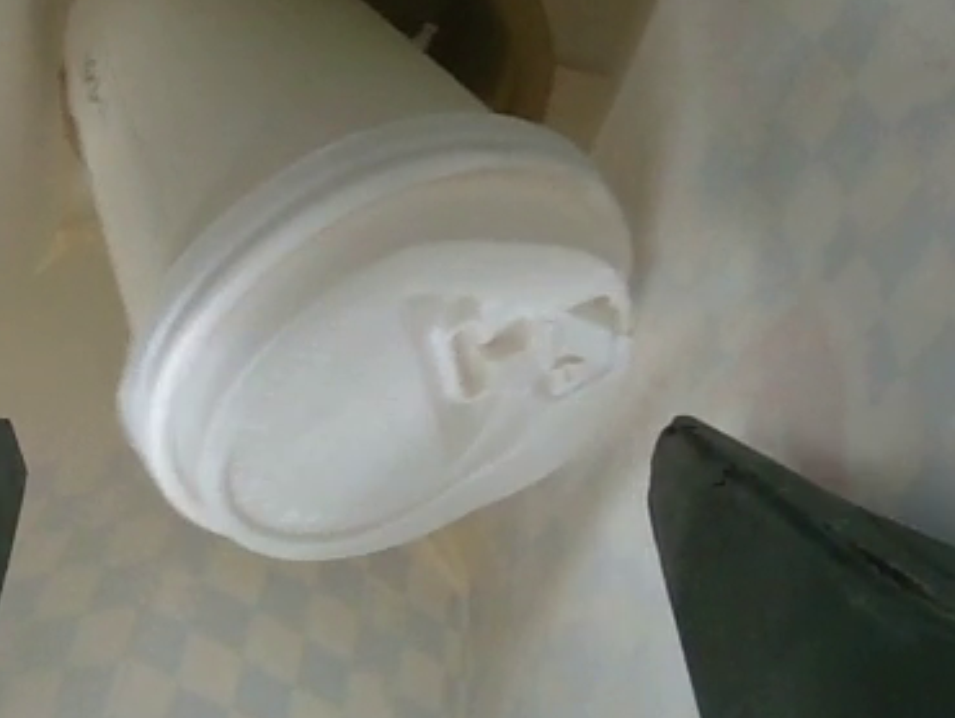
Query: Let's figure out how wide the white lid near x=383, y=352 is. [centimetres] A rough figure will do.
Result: 8
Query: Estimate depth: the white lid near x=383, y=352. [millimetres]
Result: 164
